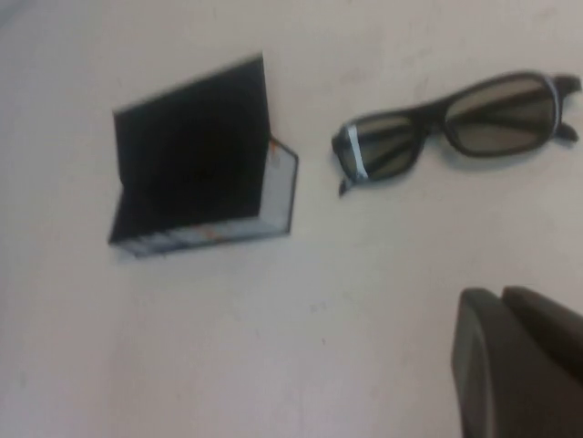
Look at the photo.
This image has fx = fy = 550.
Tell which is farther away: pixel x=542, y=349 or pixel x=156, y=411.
Pixel x=156, y=411.
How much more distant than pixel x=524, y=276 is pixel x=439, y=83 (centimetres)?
~8.6 cm.
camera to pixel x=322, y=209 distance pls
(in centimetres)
~39.5 cm.
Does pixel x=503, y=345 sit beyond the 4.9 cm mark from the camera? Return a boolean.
True
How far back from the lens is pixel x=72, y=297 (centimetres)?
~55.2 cm.
